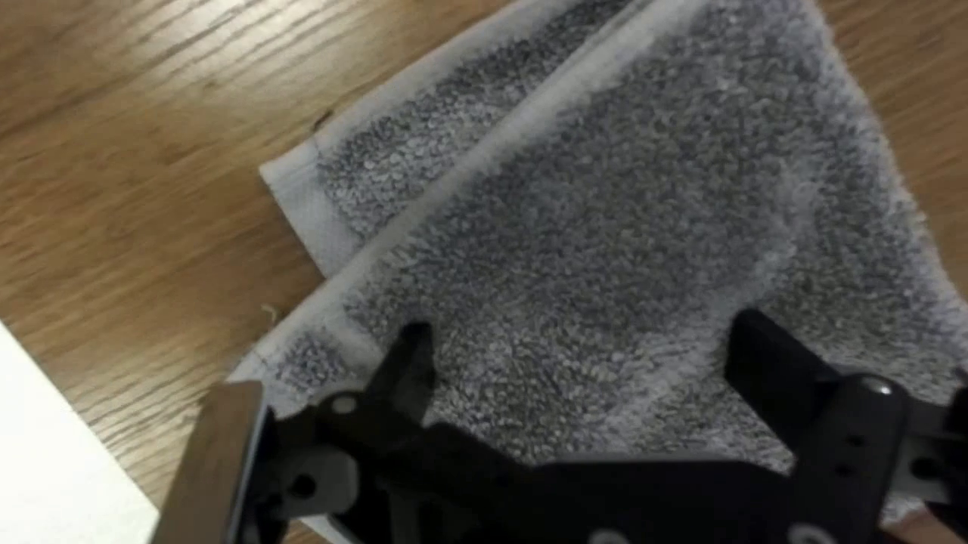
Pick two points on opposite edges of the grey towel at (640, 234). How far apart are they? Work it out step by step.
Real size ≈ 17.3 cm
Edges: (297, 234), (930, 234)
Apparent size = 930 − 297 = 633 px
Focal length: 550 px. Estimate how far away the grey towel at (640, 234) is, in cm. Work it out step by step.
Distance from the camera = focal length × real size ÷ apparent size = 550 × 17.3 ÷ 633 = 15.0 cm
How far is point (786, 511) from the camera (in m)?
0.074
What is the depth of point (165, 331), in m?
0.156
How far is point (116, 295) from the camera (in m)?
0.152
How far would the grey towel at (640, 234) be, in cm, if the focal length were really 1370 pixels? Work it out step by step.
Distance from the camera = focal length × real size ÷ apparent size = 1370 × 17.3 ÷ 633 = 37.4 cm
